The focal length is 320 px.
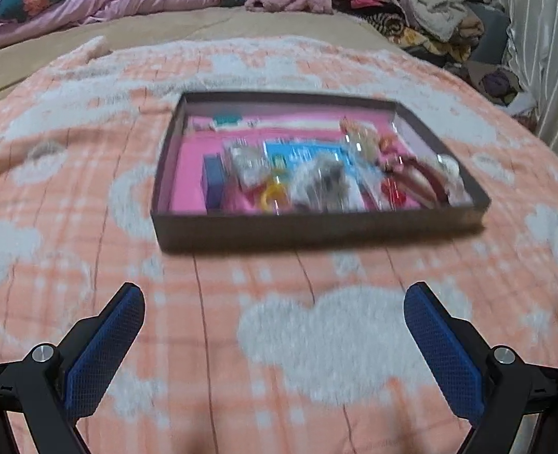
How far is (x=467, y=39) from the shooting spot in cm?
138.0

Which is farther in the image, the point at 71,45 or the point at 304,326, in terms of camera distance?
the point at 71,45

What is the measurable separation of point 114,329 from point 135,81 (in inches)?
20.07

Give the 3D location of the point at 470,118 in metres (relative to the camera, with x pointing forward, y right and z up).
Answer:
(0.503, 0.367, 0.197)

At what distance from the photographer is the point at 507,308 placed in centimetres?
22.4

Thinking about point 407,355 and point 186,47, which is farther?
point 186,47

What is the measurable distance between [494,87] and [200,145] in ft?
5.125

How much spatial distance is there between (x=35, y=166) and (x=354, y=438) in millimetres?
393

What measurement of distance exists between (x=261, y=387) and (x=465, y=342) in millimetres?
134

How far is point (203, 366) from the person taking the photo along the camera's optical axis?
0.584ft

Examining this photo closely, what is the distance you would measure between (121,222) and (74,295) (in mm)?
79

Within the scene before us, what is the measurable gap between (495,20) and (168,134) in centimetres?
204.1

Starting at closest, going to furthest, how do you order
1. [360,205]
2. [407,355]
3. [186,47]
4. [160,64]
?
[407,355] → [360,205] → [160,64] → [186,47]

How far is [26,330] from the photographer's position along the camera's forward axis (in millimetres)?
162

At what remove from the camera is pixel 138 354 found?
0.174 meters

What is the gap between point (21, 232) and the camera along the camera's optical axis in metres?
0.220

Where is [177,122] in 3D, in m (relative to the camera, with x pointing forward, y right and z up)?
(0.330, -0.113, 0.114)

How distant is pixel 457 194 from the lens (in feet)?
0.939

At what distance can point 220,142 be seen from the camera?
34.5cm

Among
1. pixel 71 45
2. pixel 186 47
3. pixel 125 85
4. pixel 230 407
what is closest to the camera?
pixel 230 407

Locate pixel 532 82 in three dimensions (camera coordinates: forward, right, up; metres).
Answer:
(1.247, 1.455, 0.769)

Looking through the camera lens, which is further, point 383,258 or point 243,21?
point 243,21

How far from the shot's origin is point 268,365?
185mm
